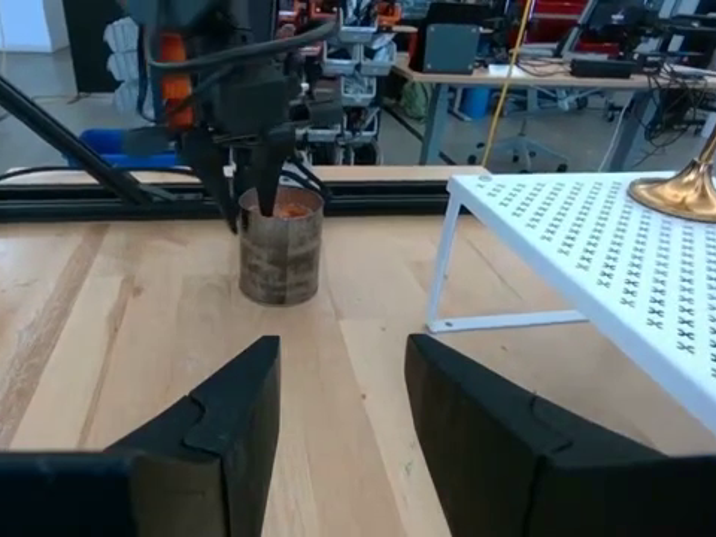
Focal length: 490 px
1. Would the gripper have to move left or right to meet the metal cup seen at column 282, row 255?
Left
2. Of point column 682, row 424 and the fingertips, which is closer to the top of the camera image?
The fingertips
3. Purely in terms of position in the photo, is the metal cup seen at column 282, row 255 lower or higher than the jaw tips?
Higher
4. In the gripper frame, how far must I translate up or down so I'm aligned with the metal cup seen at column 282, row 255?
7.9 centimeters down
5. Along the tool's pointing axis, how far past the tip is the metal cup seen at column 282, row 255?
30.0 centimeters
